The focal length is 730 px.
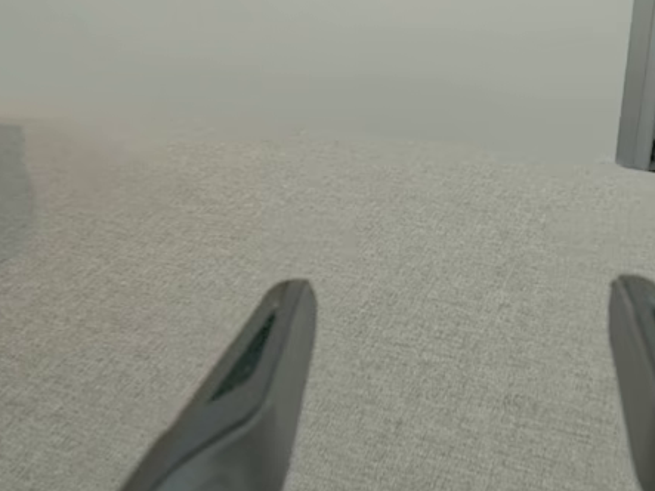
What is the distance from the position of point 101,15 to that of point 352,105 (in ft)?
1.064

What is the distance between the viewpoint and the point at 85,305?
0.317m

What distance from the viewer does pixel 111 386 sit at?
0.273 m

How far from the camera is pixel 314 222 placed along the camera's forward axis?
362 millimetres

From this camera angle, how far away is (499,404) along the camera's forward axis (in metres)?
0.241

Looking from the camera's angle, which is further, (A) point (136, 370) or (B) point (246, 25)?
(B) point (246, 25)

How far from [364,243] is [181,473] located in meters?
0.266

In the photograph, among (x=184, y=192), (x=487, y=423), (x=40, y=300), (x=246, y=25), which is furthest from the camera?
(x=246, y=25)

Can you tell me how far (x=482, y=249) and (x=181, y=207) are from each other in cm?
15.7

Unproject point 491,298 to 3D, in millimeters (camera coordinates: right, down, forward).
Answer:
(67, 22, 295)

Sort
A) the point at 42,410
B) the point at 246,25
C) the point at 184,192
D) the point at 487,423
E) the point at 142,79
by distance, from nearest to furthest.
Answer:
1. the point at 487,423
2. the point at 42,410
3. the point at 184,192
4. the point at 246,25
5. the point at 142,79

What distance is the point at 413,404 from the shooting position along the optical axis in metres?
0.246

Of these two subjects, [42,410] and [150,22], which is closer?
[42,410]

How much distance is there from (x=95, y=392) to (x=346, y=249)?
0.400 ft

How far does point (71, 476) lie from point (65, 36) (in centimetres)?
80.1

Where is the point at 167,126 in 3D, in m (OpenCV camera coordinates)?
(-0.105, -0.080, 0.511)

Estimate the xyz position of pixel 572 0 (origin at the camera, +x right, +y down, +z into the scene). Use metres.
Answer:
(0.225, -0.227, 0.644)

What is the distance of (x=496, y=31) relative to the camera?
0.691 m

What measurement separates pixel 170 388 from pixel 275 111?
618 millimetres

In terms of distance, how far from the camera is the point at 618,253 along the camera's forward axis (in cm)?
31.8

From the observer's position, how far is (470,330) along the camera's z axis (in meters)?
0.276

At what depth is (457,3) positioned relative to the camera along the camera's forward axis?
0.695m

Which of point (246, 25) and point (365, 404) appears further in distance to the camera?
point (246, 25)
